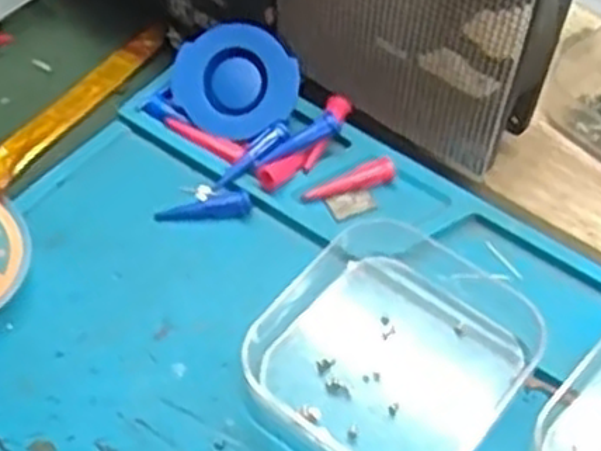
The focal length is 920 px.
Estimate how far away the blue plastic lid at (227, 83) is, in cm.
28.2
